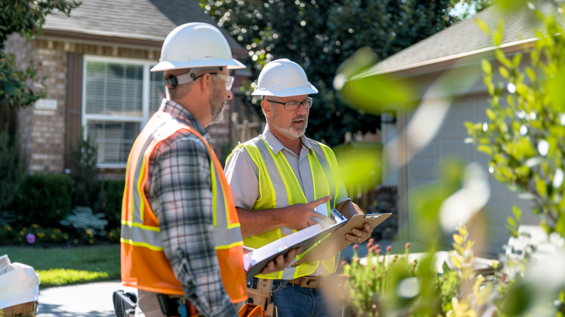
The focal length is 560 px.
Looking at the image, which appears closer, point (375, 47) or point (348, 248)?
point (348, 248)

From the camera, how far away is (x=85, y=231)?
9.42 metres

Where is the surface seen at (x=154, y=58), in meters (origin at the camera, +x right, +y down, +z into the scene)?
(-2.53, -1.97, 11.04)

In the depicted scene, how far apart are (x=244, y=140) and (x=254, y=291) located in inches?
399

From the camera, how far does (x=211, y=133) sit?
11.3m

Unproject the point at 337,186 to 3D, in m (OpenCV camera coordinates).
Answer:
(0.12, 0.06, 1.25)

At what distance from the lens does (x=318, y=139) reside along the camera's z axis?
444 inches

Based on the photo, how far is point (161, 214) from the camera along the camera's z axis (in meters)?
1.73

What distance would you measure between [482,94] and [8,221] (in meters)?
8.60

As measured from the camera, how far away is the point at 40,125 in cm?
1003

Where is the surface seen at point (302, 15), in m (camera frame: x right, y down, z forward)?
(0.43, -3.10, 12.03)

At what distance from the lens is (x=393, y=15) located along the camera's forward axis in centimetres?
1202

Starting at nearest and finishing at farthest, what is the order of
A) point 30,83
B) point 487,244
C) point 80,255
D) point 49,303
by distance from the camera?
point 487,244, point 49,303, point 80,255, point 30,83

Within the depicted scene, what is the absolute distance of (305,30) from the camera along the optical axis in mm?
12127

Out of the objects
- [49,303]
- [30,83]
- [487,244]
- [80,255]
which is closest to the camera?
[487,244]

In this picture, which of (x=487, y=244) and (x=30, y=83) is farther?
(x=30, y=83)

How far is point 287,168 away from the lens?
2.82 meters

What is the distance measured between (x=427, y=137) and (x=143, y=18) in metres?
11.7

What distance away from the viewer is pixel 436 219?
0.61m

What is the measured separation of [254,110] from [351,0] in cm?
324

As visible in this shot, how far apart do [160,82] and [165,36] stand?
2.96ft

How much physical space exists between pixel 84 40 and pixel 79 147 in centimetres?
196
